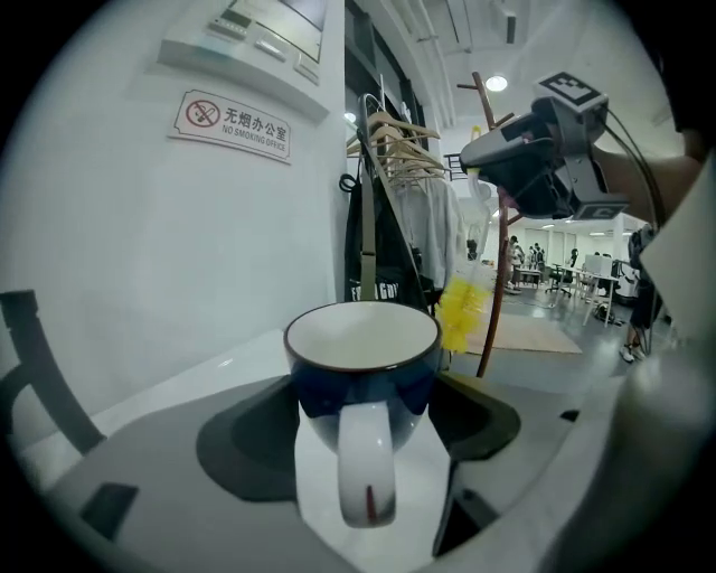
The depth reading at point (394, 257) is 0.400 m.
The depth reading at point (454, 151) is 3.564 m.
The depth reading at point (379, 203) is 0.397 m.
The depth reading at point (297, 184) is 0.337 m.
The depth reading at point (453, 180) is 3.868 m.
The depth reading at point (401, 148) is 0.628 m.
